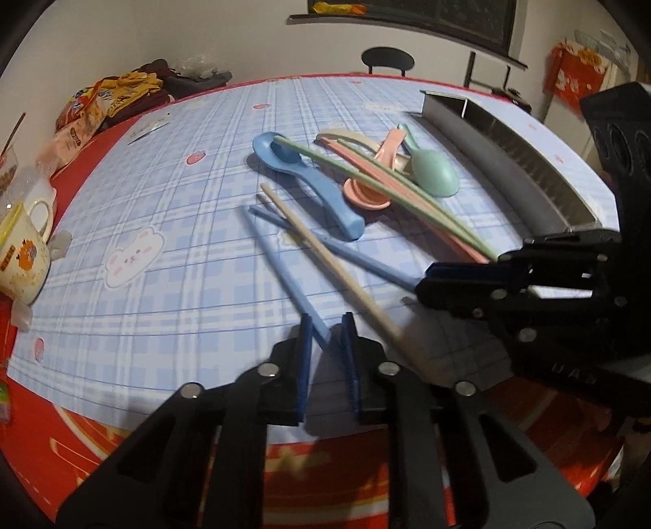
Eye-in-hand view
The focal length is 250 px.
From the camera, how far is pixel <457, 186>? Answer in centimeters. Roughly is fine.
Approximately 17 centimeters
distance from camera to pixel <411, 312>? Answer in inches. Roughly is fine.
Approximately 5 inches
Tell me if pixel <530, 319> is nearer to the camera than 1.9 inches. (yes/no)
No
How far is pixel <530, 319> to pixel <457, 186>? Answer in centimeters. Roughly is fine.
Approximately 13 centimeters
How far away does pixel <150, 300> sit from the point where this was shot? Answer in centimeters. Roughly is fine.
Approximately 14 centimeters
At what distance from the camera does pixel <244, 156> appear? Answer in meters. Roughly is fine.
Approximately 0.23 meters
